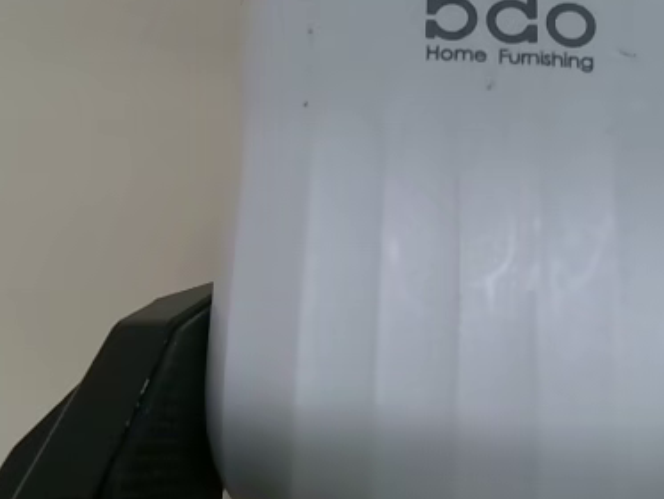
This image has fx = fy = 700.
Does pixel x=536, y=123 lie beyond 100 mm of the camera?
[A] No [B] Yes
[A] No
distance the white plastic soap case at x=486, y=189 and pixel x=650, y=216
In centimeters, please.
1.7 cm.
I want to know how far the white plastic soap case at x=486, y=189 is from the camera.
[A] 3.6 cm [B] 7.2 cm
[B] 7.2 cm
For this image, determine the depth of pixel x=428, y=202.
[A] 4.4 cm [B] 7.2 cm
[B] 7.2 cm
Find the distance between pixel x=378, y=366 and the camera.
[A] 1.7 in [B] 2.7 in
[B] 2.7 in
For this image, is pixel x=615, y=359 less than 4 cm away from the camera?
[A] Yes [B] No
[B] No
